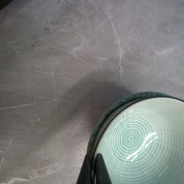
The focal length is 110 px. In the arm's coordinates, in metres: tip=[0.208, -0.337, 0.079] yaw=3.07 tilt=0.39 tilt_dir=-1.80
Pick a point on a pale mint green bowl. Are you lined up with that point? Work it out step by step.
Pale mint green bowl: at (153, 145)
Going straight down, the gripper lands at: (89, 130)
Error right in the picture ≈ 0.073 m
Error up in the picture ≈ -0.005 m
Picture right, in the arm's axes = (cos(yaw), sin(yaw)) = (cos(3.07), sin(3.07)) = (-0.997, 0.072)
Picture up, in the arm's axes = (-sin(yaw), cos(yaw)) = (-0.072, -0.997)
Move = error right × picture right + error up × picture up = 0.073 × (-0.997, 0.072) + (-0.005) × (-0.072, -0.997) = (-0.072, 0.010) m
New position = tip + move = (0.208, -0.337) + (-0.072, 0.010) = (0.136, -0.327) m
Length of the move = √((-0.072)² + 0.010²) = 0.073 m
Lined up (within 0.02 m)? 0.073 ≥ 0.02, so no
